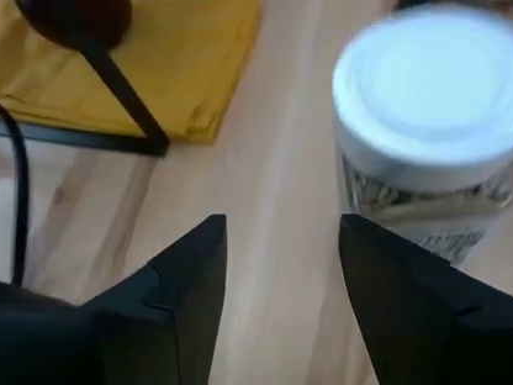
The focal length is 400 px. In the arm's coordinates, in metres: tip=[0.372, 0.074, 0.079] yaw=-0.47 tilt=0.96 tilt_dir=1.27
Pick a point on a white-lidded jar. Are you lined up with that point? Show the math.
White-lidded jar: pixel (443, 82)
Where the gripper would land if lowered vertically: (303, 309)
Error right in the picture: about 0.044 m
Error up in the picture: about 0.020 m
Picture right, in the arm's axes = (cos(yaw), sin(yaw)) = (cos(-0.47), sin(-0.47)) = (0.892, -0.453)
Picture up, in the arm's axes = (-sin(yaw), cos(yaw)) = (0.453, 0.892)
Move = error right * picture right + error up * picture up = 0.044 * (0.892, -0.453) + 0.020 * (0.453, 0.892) = (0.048, -0.002) m
New position = tip + move = (0.372, 0.074) + (0.048, -0.002) = (0.420, 0.072) m
Distance to move = sqrt(0.048^2 + (-0.002)^2) = 0.048 m
Lined up (within 0.02 m)? 0.048 >= 0.02, so no
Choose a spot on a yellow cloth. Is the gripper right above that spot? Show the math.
Yellow cloth: pixel (181, 53)
Where the gripper would land if lowered vertically: (303, 309)
Error right in the picture: about -0.063 m
Error up in the picture: about 0.162 m
Picture right, in the arm's axes = (cos(yaw), sin(yaw)) = (cos(-0.47), sin(-0.47)) = (0.892, -0.453)
Picture up, in the arm's axes = (-sin(yaw), cos(yaw)) = (0.453, 0.892)
Move = error right * picture right + error up * picture up = -0.063 * (0.892, -0.453) + 0.162 * (0.453, 0.892) = (0.017, 0.173) m
New position = tip + move = (0.372, 0.074) + (0.017, 0.173) = (0.389, 0.247) m
Distance to move = sqrt(0.017^2 + 0.173^2) = 0.174 m
Lined up (within 0.02 m)? 0.174 >= 0.02, so no
